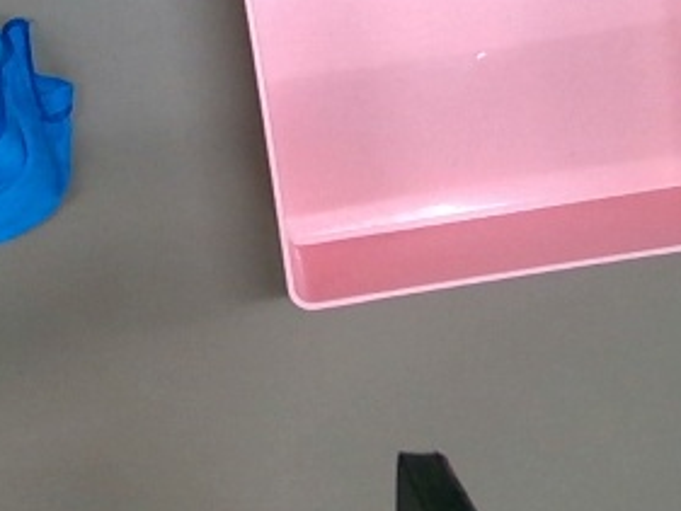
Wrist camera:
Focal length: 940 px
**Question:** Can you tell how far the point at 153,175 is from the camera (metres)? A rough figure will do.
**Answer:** 0.63 m

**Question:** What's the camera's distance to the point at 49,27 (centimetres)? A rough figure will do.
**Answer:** 59 cm

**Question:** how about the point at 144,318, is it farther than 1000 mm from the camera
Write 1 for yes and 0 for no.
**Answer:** 0

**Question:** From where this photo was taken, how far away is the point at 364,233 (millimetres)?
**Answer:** 667 mm

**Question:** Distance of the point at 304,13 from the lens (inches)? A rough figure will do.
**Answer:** 24 in

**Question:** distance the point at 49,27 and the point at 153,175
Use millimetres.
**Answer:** 123 mm

